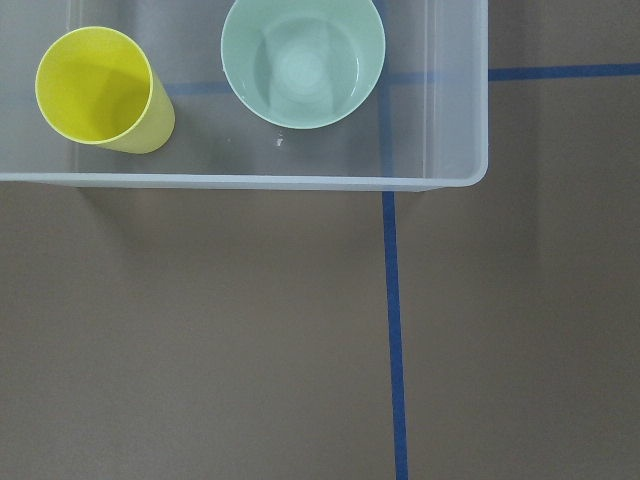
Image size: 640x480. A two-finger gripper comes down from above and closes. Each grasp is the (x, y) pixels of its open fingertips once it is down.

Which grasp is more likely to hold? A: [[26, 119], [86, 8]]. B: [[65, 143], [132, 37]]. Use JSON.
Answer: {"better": "B", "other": "slips"}

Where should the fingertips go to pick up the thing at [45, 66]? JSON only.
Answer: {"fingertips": [[76, 150], [150, 48]]}

